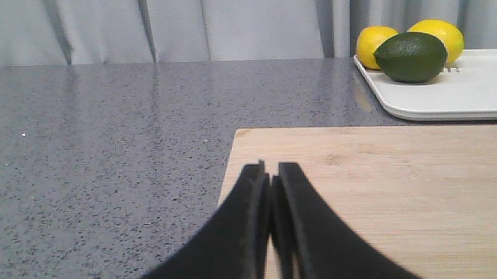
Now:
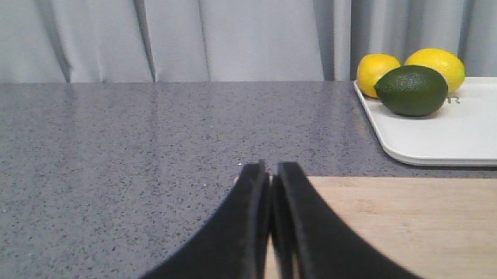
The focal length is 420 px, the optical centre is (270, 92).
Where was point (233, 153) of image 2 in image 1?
[234, 115]
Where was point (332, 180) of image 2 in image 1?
[332, 130]
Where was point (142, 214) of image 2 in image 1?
[145, 164]
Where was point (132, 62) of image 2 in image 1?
[133, 43]
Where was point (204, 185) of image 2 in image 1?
[206, 141]
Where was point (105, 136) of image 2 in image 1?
[106, 106]
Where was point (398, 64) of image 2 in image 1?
[398, 33]
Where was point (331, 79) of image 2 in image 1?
[331, 56]
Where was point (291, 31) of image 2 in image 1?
[290, 8]
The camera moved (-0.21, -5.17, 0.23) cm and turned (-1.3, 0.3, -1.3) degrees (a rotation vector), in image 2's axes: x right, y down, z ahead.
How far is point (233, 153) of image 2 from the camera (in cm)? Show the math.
Match in image 1: (234, 115)
Lens distortion: small
With the camera's turn undone = (234, 115) rotated by (1.3, -0.3, 1.3) degrees = (231, 105)
Parallax in y = 105 - 153 = -48 px
Pixels from centre = 105 - 92 = 13 px
Depth = (focal length * move down - pixels from centre * move ahead) / parallax = (420 * (-5.17) - 13 * 0.23) / (-48) = (-2171.4 - 2.99) / (-48) = -2174.39 / (-48) = 45.3 cm
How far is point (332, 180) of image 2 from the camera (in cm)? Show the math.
Match in image 1: (332, 130)
Lens distortion: small
With the camera's turn undone = (332, 130) rotated by (1.3, -0.3, 1.3) degrees = (329, 122)
Parallax in y = 122 - 180 = -58 px
Pixels from centre = 122 - 92 = 30 px
Depth = (focal length * move down - pixels from centre * move ahead) / parallax = (420 * (-5.17) - 30 * 0.23) / (-58) = (-2171.4 - 6.9) / (-58) = -2178.3 / (-58) = 37.6 cm
